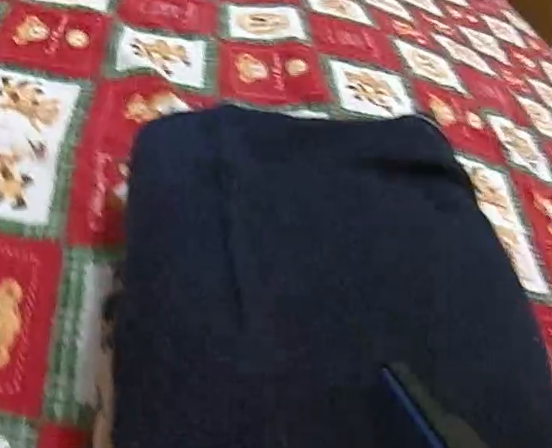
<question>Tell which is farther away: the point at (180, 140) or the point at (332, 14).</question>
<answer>The point at (332, 14).</answer>
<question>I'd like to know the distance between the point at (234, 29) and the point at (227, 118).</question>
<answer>243 mm.</answer>
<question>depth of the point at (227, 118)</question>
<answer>244 mm.</answer>
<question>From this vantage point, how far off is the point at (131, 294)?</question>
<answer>166 mm.</answer>
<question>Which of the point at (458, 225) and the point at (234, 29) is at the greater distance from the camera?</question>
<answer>The point at (234, 29).</answer>
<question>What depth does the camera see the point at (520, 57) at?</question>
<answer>713 mm.</answer>
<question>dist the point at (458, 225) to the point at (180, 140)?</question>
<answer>158 mm.</answer>
